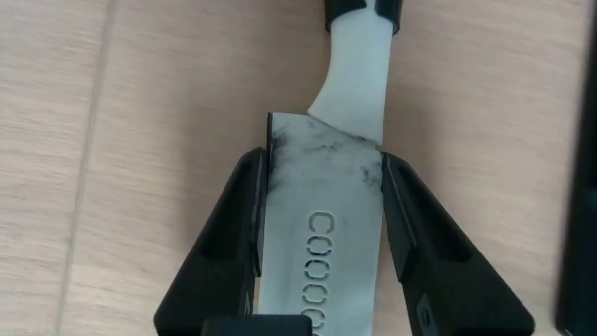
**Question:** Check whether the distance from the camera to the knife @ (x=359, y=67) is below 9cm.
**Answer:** No

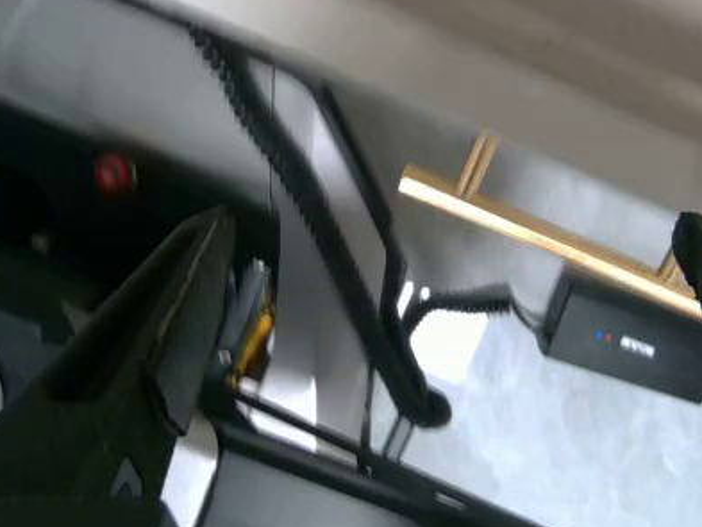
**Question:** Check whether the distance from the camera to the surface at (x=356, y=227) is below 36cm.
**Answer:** No

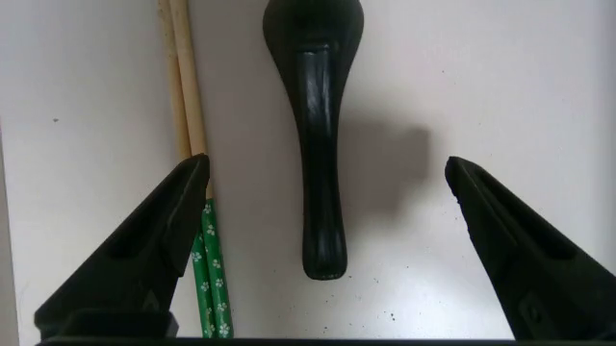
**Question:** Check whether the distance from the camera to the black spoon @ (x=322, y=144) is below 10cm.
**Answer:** No

